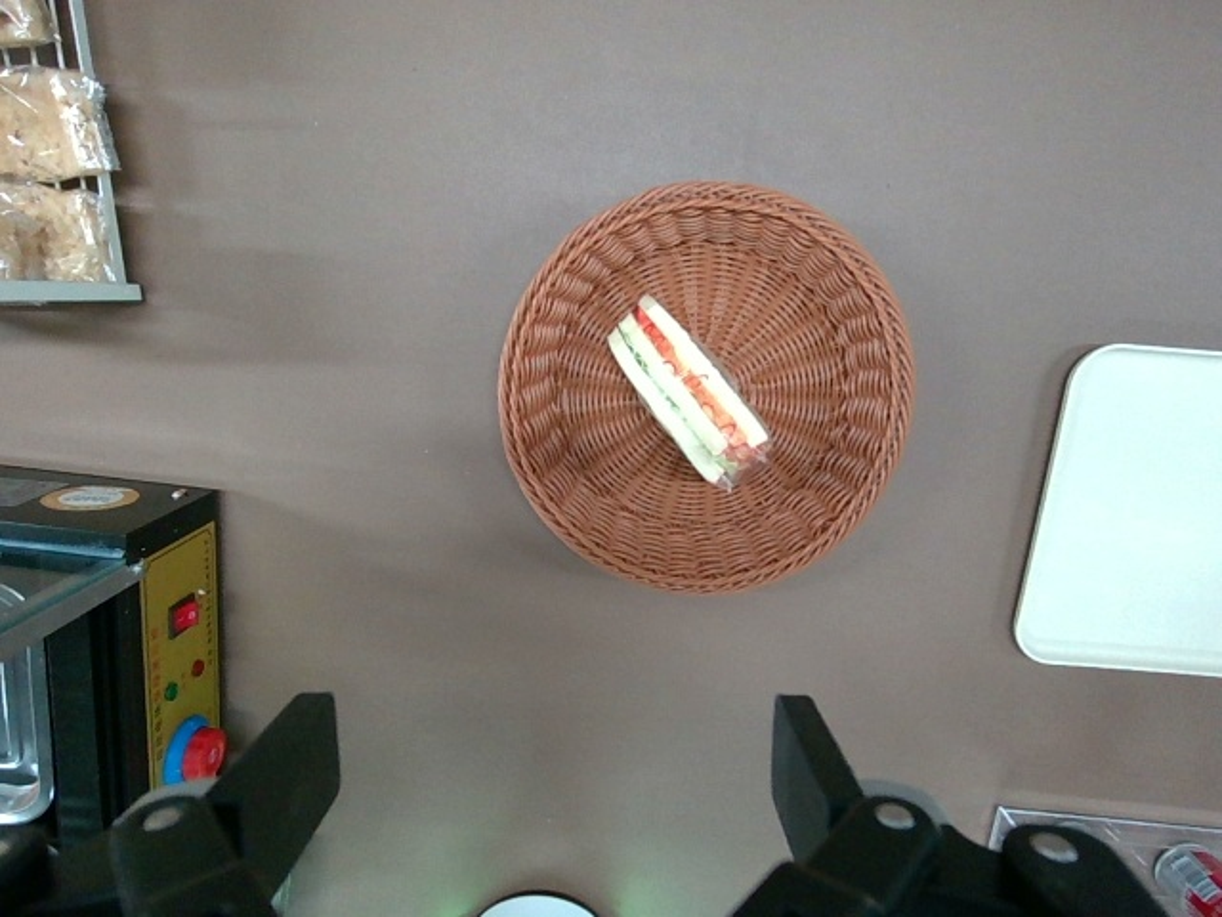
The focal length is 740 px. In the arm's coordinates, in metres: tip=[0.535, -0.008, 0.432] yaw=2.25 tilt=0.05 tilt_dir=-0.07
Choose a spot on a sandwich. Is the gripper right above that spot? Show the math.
Sandwich: pixel (688, 390)
Where the gripper would land: (617, 425)
Error right in the image ≈ 0.049 m
Error up in the image ≈ 0.035 m
Image right, in the arm's axes = (cos(yaw), sin(yaw)) = (cos(2.25), sin(2.25)) = (-0.628, 0.778)
Image up, in the arm's axes = (-sin(yaw), cos(yaw)) = (-0.778, -0.628)
Move = error right × image right + error up × image up = 0.049 × (-0.628, 0.778) + 0.035 × (-0.778, -0.628) = (-0.058, 0.016) m
New position = tip + move = (0.535, -0.008) + (-0.058, 0.016) = (0.477, 0.008) m
Length of the move = √((-0.058)² + 0.016²) = 0.060 m
Lined up (within 0.02 m)? 0.060 ≥ 0.02, so no
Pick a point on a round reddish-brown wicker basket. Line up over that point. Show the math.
Round reddish-brown wicker basket: pixel (841, 461)
Where the gripper would land: (617, 425)
Error right in the image ≈ 0.169 m
Error up in the image ≈ -0.025 m
Image right, in the arm's axes = (cos(yaw), sin(yaw)) = (cos(2.25), sin(2.25)) = (-0.628, 0.778)
Image up, in the arm's axes = (-sin(yaw), cos(yaw)) = (-0.778, -0.628)
Move = error right × image right + error up × image up = 0.169 × (-0.628, 0.778) + (-0.025) × (-0.778, -0.628) = (-0.087, 0.147) m
New position = tip + move = (0.535, -0.008) + (-0.087, 0.147) = (0.448, 0.139) m
Length of the move = √((-0.087)² + 0.147²) = 0.171 m
Lined up before the move (within 0.02 m)? 0.171 ≥ 0.02, so no
